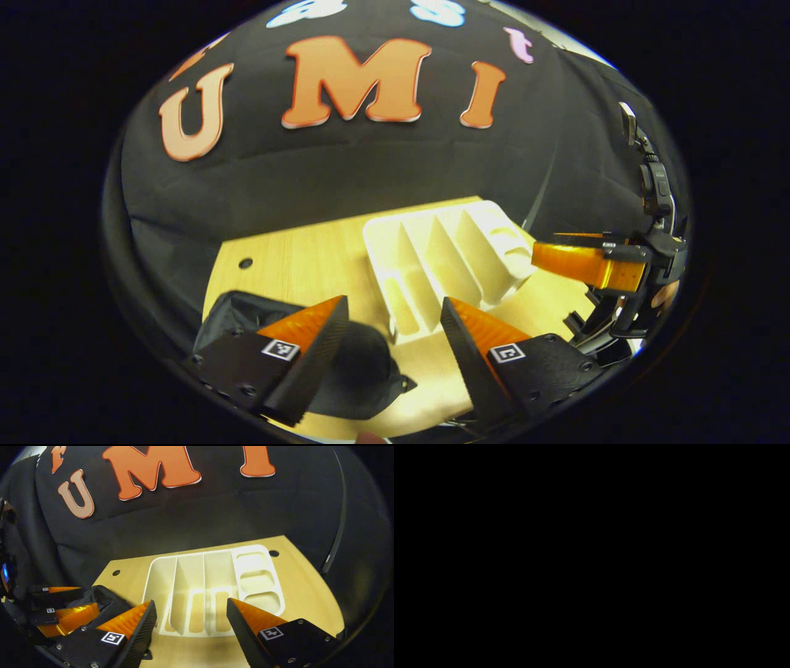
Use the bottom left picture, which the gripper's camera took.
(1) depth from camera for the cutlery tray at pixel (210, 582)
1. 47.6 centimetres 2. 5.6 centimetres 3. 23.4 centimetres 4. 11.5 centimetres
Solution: 1
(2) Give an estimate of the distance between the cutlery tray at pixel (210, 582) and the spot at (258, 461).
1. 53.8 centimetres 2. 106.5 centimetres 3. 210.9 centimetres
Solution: 1
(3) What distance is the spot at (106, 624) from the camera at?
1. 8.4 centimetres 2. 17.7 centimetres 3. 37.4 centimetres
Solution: 1
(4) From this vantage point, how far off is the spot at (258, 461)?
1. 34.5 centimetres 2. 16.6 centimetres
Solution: 1
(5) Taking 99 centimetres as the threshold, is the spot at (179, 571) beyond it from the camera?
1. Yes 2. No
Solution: 2
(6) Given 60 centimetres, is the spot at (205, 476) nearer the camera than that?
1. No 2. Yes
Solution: 2
